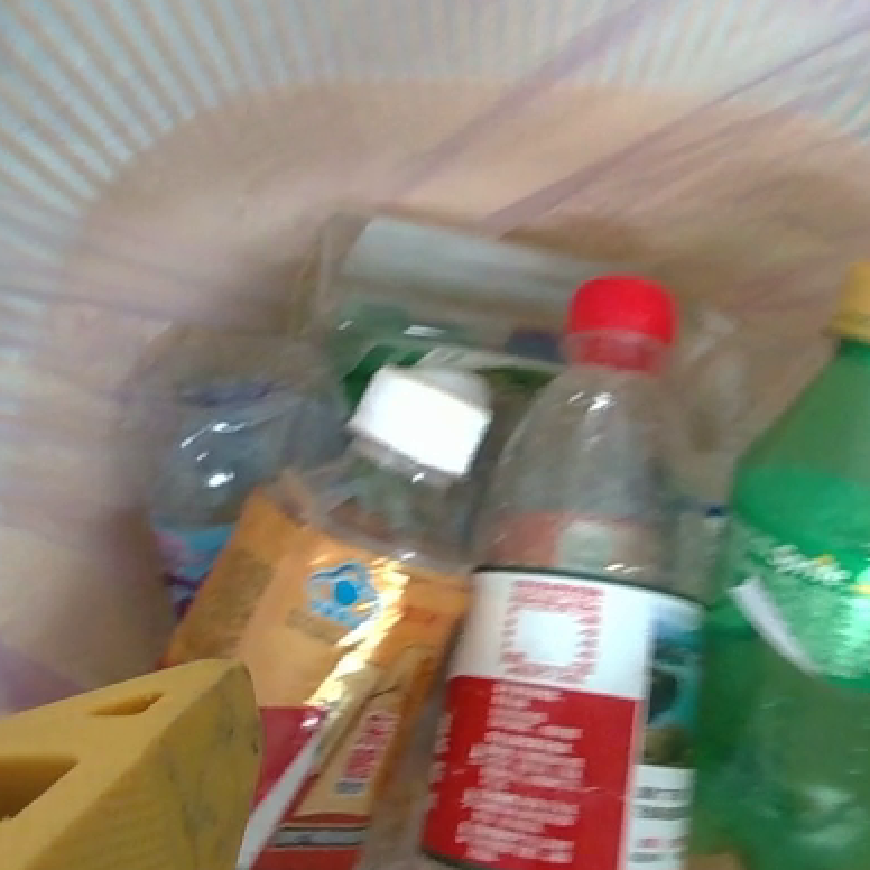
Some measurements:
**Question:** Which direction, right or left, do you sweep the bottle @ (848, 566) to get it farther from the gripper, as the camera sees it?
[1] left [2] right
**Answer:** 2

**Question:** I want a half-size crop that includes the part of the bin @ (729, 61). Which half do I discard, left or right?
[1] left [2] right
**Answer:** 1

**Question:** Nudging the bottle @ (848, 566) so it sits nearer the image's vertical centre line means moving it which way, right or left?
[1] left [2] right
**Answer:** 1

